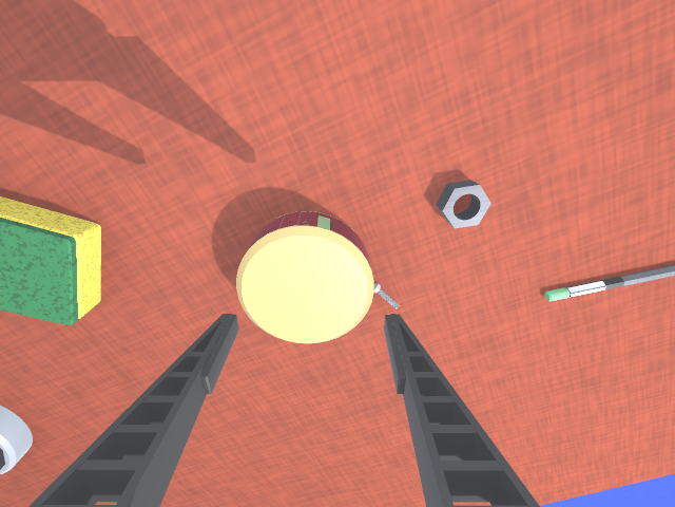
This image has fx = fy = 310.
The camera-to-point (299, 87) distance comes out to 6.7 in.
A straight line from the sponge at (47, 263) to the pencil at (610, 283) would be 14.6 in long.
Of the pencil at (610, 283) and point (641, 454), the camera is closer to the pencil at (610, 283).
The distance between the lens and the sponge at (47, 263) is 7.2 in.
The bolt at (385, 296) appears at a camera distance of 8.9 in.
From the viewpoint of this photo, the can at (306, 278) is 7.2 in away.
